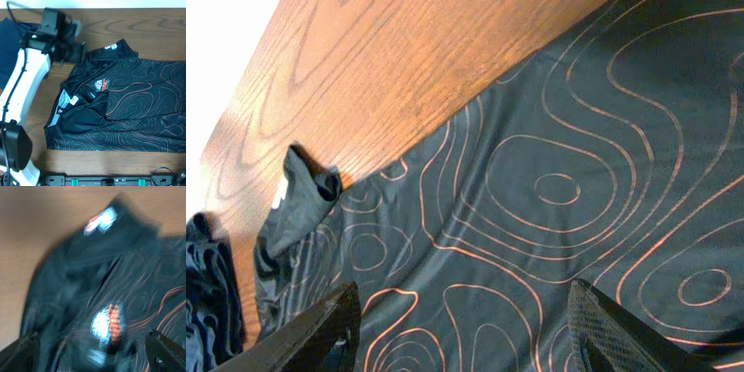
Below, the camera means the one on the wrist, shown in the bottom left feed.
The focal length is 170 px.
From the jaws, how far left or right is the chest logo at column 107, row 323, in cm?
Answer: Right by 2.4 centimetres.
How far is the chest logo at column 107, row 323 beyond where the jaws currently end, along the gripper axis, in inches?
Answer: 6.2 inches.
